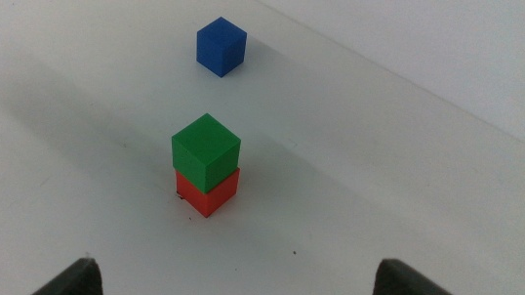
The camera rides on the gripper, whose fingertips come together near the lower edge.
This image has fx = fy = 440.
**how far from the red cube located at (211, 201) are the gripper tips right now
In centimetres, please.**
36.3

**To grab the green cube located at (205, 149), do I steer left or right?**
left

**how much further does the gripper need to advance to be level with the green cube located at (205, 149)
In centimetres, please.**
30.8

